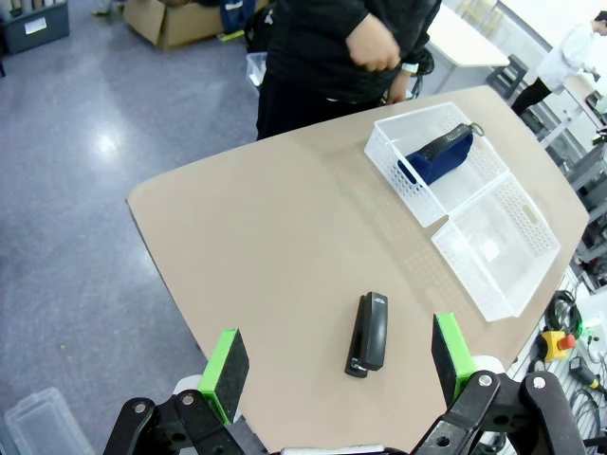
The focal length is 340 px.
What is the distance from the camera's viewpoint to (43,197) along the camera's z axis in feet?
4.108

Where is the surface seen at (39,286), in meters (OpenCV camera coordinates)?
(-1.065, 0.218, 1.084)

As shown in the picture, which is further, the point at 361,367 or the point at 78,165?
the point at 78,165

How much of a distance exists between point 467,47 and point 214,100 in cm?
134.3

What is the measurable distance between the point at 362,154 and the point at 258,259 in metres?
0.305

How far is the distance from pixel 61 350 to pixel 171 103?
4.464 feet

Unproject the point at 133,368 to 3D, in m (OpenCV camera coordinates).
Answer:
(-0.621, 0.493, 1.080)

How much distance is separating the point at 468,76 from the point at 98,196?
69.37 inches

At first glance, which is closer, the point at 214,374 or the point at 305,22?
the point at 214,374

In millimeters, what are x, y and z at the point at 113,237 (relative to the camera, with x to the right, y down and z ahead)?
(-794, 20, 1286)

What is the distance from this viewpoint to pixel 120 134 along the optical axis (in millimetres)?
1530

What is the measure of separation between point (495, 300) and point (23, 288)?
156.8 centimetres

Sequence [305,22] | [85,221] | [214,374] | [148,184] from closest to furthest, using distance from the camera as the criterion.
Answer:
[214,374] < [148,184] < [305,22] < [85,221]

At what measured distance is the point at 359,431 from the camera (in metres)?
0.413

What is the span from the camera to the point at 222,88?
1.869 metres

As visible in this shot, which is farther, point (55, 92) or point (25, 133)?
point (55, 92)

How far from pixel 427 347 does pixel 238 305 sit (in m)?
0.300

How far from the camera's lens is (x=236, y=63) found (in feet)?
6.609

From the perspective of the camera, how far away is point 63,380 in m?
0.961

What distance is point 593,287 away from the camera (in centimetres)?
211.5

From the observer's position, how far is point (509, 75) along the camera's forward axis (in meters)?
2.793

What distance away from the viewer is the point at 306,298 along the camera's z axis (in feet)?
1.585

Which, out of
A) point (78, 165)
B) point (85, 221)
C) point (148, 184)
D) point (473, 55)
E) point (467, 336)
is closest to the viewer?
point (148, 184)
